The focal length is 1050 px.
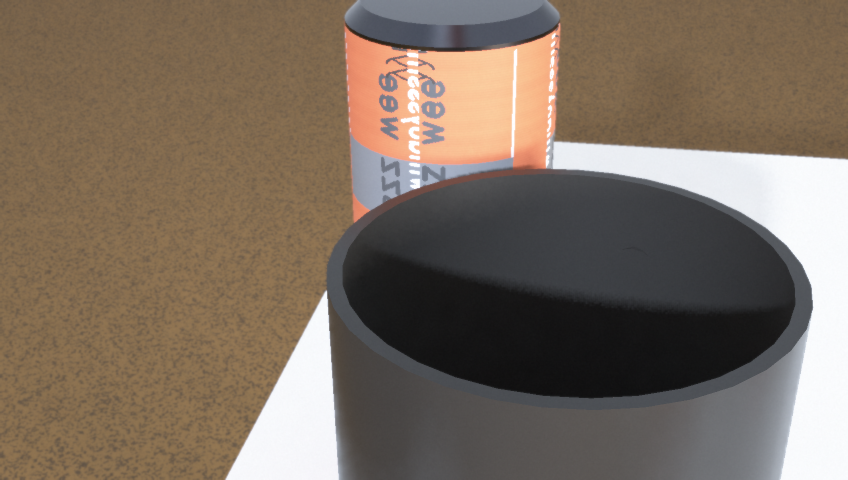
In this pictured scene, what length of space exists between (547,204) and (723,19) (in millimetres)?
1664

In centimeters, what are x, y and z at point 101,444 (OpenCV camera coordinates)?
(-24.7, 15.6, 80.5)

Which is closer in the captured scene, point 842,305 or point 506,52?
point 506,52

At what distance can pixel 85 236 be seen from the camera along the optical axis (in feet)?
3.64

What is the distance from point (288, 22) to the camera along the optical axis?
5.922 ft

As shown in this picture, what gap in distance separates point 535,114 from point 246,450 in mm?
138

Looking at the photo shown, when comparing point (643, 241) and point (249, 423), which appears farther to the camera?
point (249, 423)

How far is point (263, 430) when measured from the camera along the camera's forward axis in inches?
12.73

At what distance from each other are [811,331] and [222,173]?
0.96 m

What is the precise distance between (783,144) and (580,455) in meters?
1.23

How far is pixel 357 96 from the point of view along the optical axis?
0.841ft

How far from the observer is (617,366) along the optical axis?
0.26m

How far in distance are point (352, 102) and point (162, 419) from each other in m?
0.63

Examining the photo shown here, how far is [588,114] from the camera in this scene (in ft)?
4.61

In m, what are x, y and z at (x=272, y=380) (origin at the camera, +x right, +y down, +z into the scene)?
(-0.126, 0.117, 0.876)

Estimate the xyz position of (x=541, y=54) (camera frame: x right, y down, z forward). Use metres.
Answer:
(0.028, -0.044, 0.247)

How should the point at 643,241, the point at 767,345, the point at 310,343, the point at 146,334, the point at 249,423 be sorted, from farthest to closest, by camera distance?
the point at 146,334 → the point at 249,423 → the point at 310,343 → the point at 643,241 → the point at 767,345

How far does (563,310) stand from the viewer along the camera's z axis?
25.5 centimetres

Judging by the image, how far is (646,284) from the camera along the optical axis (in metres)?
0.24

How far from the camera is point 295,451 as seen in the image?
0.31 meters

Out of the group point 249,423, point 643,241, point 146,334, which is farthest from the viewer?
point 146,334

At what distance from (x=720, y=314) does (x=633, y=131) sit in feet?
3.78
